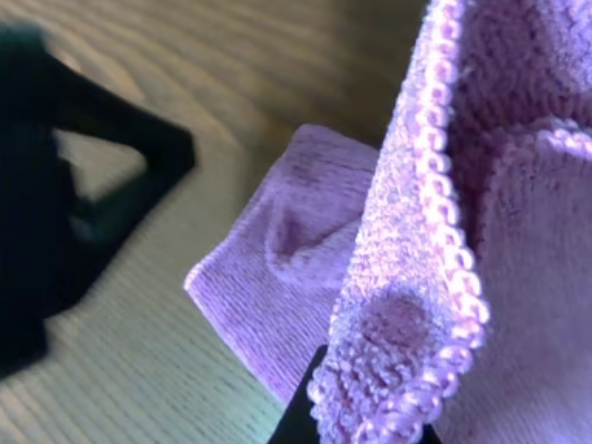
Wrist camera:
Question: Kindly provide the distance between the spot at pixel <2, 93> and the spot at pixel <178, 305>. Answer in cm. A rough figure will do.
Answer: 17 cm.

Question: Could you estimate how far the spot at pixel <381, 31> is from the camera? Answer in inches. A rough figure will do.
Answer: 9 in.

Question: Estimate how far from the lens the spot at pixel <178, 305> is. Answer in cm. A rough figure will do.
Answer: 24 cm.

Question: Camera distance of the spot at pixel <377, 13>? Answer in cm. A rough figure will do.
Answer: 23 cm.

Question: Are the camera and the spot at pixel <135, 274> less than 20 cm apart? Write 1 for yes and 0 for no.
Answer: 0

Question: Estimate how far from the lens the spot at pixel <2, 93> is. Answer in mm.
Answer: 89 mm.

